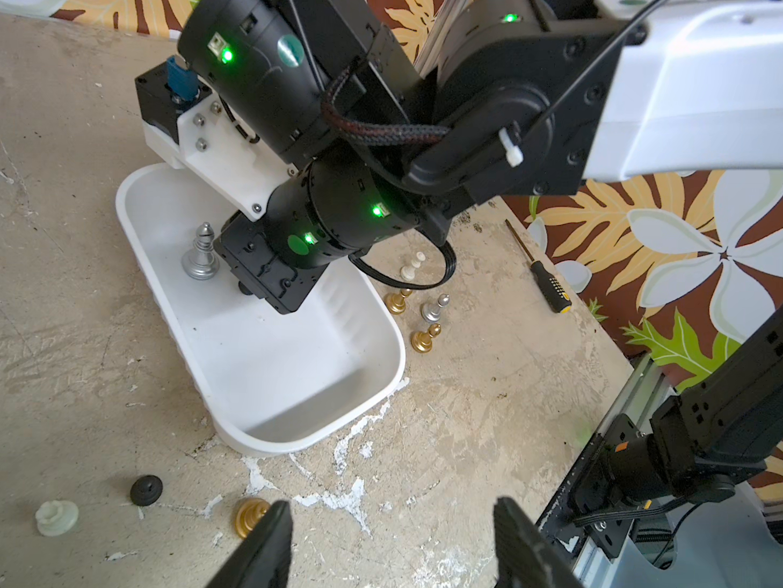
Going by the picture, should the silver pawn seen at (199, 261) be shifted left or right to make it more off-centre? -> Left
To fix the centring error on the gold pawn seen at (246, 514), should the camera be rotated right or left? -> Left
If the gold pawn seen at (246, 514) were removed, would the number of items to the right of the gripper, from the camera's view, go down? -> No
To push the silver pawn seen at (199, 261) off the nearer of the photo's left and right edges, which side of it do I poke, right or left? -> Right
